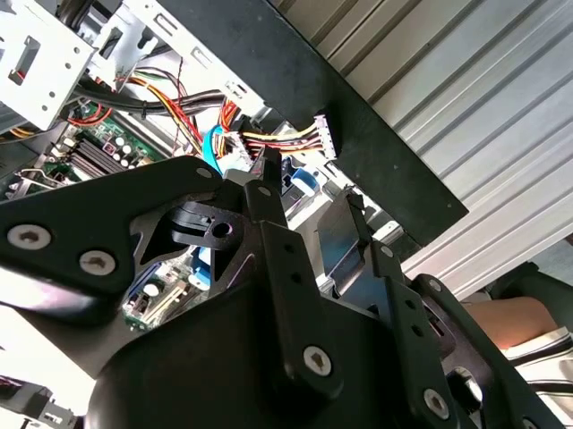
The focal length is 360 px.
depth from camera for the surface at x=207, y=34 About 17.1 centimetres from the camera.
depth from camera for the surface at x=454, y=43 About 33.0 centimetres from the camera.
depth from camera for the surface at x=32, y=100 About 19.9 centimetres from the camera.
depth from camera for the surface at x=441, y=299 About 11.7 centimetres from the camera.
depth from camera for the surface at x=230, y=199 About 11.6 centimetres from the camera.
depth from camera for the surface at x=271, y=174 About 14.3 centimetres from the camera.
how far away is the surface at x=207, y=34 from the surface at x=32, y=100 About 11.1 centimetres.
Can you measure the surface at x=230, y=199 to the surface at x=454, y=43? Best guess: 31.9 centimetres.
